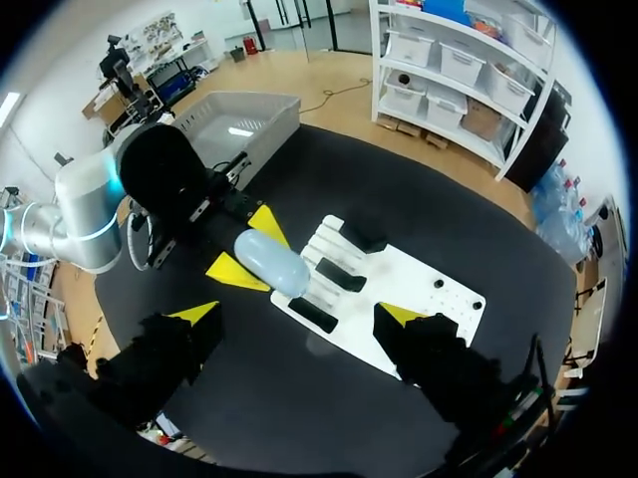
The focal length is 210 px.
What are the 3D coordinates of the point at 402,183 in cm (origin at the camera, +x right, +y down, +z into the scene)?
(16.7, -8.6, 33.6)

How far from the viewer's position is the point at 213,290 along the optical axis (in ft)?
0.999

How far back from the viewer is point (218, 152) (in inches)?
17.94

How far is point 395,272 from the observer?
10.69 inches

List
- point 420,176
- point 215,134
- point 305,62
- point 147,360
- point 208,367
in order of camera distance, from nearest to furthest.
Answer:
point 147,360
point 208,367
point 420,176
point 215,134
point 305,62

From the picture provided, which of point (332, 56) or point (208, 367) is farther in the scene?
point (332, 56)

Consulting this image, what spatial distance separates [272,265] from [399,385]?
0.835 ft

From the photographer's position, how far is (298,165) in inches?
15.22

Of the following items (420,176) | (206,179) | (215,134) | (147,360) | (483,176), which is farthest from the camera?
(483,176)

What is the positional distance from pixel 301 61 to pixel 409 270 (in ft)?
10.572

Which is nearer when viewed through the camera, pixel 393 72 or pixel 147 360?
pixel 147 360

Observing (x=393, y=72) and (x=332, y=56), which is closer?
(x=393, y=72)

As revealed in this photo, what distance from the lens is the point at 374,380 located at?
0.714ft

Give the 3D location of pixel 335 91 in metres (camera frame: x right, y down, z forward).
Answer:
(0.293, -1.433, 1.771)

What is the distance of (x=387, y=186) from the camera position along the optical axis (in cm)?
33.7

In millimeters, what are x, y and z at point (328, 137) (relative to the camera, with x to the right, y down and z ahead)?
(46, -198, 409)

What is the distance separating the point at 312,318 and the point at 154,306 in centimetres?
30.3

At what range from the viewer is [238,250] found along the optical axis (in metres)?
0.119

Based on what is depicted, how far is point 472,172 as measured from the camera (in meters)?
1.151

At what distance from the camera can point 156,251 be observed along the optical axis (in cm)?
15.0

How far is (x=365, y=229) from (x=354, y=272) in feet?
0.230

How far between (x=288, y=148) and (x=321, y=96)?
5.866ft

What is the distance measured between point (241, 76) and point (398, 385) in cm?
347.1
